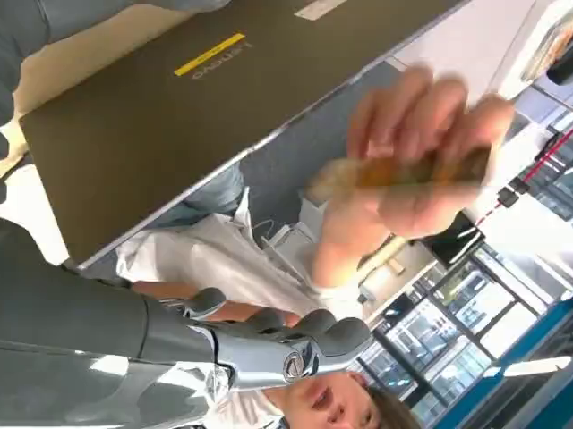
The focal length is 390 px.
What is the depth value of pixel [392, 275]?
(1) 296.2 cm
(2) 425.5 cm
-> 1
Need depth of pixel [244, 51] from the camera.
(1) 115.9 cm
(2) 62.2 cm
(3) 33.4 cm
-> 3
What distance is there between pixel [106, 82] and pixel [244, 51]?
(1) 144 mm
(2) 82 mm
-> 1
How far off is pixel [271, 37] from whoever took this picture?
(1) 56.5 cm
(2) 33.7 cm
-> 2
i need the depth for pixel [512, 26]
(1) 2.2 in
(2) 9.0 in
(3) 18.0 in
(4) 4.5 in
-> 3
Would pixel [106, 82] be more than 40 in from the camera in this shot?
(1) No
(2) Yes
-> 1
